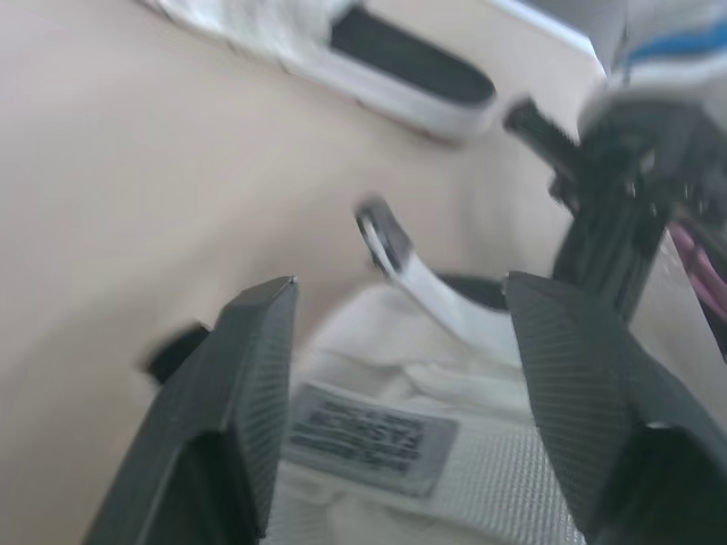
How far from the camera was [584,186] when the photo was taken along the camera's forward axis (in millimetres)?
193

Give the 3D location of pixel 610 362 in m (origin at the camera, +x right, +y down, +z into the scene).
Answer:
(0.036, 0.014, 0.066)

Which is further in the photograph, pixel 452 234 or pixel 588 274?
pixel 452 234

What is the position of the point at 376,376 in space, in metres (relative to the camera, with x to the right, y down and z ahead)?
(0.003, 0.034, 0.141)

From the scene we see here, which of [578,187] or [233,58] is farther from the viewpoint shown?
[233,58]

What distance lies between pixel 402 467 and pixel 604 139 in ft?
0.51

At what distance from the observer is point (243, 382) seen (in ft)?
0.21

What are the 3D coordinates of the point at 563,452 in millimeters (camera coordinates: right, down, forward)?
(34, 31, 76)

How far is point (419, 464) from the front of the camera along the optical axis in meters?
0.11

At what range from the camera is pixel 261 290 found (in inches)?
3.69

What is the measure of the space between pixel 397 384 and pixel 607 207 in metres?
0.12

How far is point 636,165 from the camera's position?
0.581ft

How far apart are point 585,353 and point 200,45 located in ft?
0.94

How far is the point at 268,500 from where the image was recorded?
7.3 centimetres

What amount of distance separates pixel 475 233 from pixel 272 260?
0.12 m

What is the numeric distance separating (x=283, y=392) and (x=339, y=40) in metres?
0.26

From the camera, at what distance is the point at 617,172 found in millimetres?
183

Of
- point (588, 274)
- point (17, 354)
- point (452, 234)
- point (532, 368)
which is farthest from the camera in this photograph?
point (452, 234)

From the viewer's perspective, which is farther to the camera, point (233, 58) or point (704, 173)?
point (233, 58)

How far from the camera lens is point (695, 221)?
0.17 meters

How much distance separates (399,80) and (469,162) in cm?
7.0

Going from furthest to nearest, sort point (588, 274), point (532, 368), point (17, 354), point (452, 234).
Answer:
point (452, 234), point (588, 274), point (17, 354), point (532, 368)

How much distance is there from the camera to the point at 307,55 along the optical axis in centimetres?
27.4
